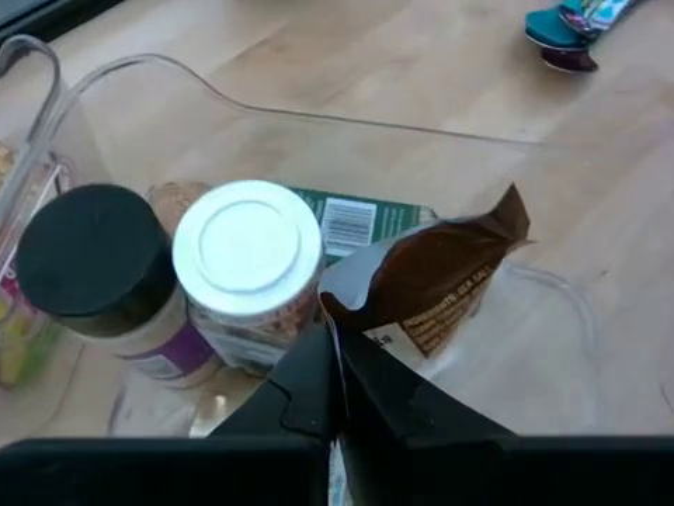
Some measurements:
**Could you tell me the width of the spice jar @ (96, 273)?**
~0.036 meters

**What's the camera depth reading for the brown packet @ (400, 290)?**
~0.109 meters

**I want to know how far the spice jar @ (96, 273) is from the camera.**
~0.134 meters

